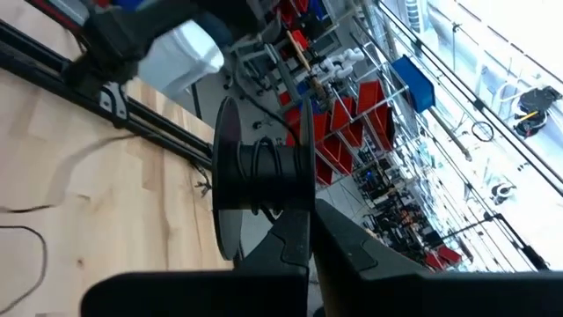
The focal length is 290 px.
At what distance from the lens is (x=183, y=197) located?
0.59 meters

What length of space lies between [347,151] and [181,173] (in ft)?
10.25

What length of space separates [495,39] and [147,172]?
14.986 feet

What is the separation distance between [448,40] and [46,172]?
496.8cm

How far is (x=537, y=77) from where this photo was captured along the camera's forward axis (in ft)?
10.83

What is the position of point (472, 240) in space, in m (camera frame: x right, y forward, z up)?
(2.673, 3.964, -1.134)

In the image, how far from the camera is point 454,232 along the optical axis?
4.09m

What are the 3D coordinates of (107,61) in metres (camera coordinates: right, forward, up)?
(-0.267, 0.430, 0.151)

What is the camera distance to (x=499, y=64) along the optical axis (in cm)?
363.1

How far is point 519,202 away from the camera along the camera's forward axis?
3.58 m

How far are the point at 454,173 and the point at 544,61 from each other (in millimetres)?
1717

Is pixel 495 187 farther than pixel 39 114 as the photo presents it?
Yes

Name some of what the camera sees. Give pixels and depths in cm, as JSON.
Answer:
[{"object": "spool", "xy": [259, 172], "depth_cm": 12.2}]

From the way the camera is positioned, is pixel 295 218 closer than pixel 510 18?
Yes

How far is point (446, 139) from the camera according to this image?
4206 mm

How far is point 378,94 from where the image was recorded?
3048 mm

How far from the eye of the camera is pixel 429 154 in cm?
442.4

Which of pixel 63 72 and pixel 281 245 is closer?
pixel 281 245
